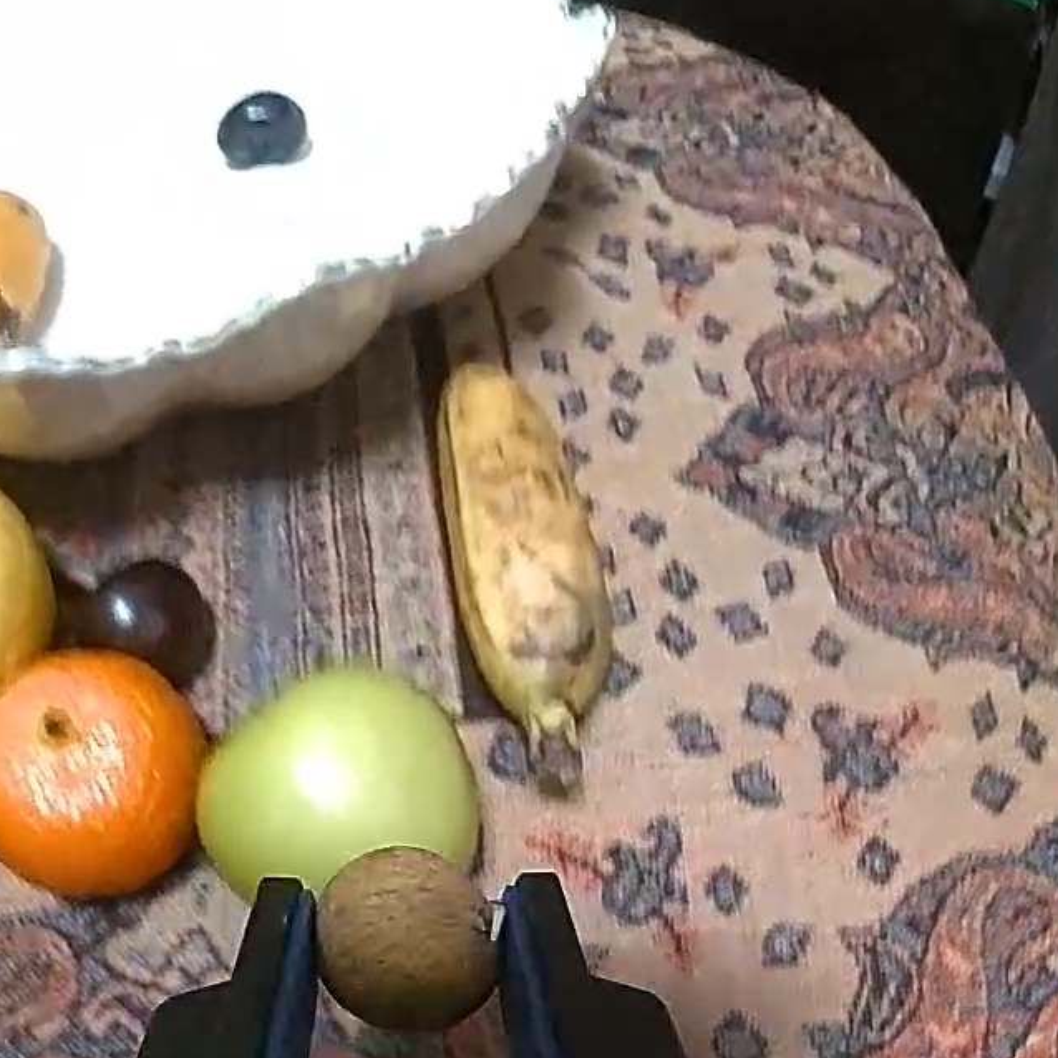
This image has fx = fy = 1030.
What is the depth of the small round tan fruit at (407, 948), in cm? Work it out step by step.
Actual size ≈ 2.2 cm
Edge pixels: (407, 846), (407, 1030)
Size in the image = 1030 - 846 = 184 px
Depth = focal length * actual size / size in the image = 1030 * 2.2 / 184 = 12.3 cm
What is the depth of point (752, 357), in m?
0.256
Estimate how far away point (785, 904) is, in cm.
18.3
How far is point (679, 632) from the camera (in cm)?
21.7
